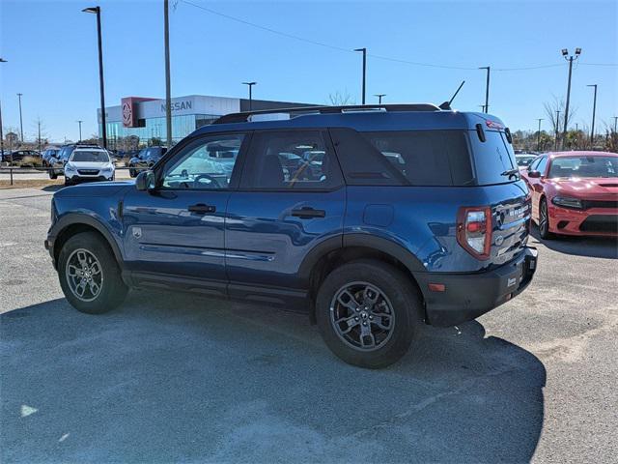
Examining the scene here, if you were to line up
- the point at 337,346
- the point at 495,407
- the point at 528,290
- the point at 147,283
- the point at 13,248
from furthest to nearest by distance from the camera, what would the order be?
the point at 13,248
the point at 528,290
the point at 147,283
the point at 337,346
the point at 495,407

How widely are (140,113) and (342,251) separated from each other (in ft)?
199

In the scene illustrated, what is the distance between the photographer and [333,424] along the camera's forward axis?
10.5 feet

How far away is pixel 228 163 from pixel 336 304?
157 cm

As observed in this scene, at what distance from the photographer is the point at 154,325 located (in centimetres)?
499

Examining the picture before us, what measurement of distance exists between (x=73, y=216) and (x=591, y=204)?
7.67 m

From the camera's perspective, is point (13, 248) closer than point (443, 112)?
No

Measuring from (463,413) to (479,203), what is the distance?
1375 millimetres

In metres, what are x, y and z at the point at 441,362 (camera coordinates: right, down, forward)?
(1.05, 1.03, 4.18)

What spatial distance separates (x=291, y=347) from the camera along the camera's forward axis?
4461 millimetres

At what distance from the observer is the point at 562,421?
3225mm

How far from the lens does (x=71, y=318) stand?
5172mm

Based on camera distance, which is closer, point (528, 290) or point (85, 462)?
point (85, 462)

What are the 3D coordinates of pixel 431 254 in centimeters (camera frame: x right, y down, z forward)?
(85, 16, 368)

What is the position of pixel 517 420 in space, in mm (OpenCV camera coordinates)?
(1282, 1157, 3256)

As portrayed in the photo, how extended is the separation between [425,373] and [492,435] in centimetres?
91

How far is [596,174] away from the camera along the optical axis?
9.70 meters

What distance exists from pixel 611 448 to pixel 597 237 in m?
7.68

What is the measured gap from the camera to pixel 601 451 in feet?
9.52

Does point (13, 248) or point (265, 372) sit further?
point (13, 248)

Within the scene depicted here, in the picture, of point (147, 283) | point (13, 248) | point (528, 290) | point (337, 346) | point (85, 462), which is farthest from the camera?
point (13, 248)

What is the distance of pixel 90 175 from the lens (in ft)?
67.1

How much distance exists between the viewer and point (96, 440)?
2990mm
